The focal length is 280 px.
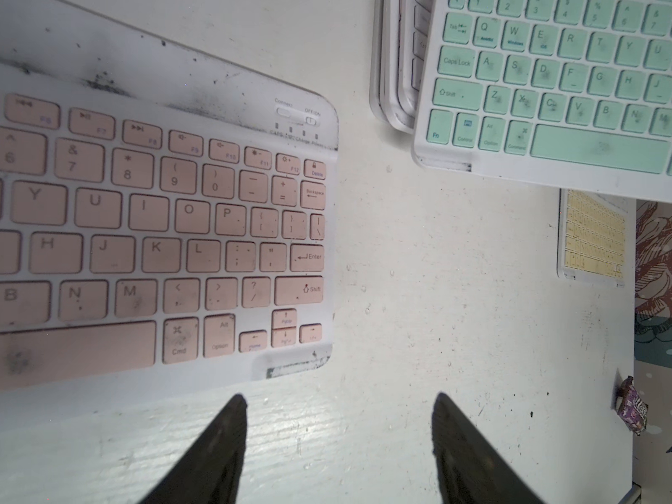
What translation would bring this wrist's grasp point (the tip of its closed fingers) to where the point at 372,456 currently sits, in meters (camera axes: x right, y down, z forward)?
(0.024, 0.078, 0.093)

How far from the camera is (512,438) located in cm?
28.4

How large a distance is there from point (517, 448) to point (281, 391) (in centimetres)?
27.8

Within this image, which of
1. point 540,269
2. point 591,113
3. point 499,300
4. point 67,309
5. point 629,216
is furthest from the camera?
point 629,216

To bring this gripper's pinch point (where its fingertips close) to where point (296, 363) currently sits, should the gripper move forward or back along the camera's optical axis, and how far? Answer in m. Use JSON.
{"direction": "forward", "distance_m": 0.060}

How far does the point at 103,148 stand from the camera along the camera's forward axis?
0.109m

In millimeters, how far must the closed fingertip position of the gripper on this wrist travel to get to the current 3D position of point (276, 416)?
76

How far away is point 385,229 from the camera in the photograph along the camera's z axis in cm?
19.6

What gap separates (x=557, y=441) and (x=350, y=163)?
40.4cm

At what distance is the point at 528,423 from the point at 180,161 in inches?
15.20

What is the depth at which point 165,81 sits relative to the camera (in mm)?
120

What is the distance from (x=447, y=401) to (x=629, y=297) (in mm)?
650

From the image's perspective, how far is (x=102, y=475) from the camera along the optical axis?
11.5 centimetres

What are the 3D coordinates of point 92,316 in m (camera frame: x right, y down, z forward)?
(-0.091, 0.023, 0.106)

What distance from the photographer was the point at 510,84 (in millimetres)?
175

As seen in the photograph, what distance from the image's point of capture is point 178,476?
6.3cm

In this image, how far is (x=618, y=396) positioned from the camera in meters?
0.460

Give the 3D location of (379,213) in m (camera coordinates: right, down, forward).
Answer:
(0.029, -0.025, 0.194)

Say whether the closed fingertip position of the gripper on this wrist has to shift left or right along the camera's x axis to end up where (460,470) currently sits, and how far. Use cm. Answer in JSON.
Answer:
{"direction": "right", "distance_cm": 3.2}

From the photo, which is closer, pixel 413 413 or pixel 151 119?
pixel 151 119

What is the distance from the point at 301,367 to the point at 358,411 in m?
0.056

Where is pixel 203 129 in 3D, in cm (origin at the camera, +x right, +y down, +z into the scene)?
(-6.0, -5.2, 12.8)

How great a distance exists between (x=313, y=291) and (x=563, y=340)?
14.17 inches

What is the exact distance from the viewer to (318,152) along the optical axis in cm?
16.1

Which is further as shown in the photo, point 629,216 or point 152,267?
point 629,216

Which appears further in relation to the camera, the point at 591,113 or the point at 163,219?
the point at 591,113

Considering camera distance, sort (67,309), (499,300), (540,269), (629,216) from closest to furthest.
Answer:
(67,309) < (499,300) < (540,269) < (629,216)
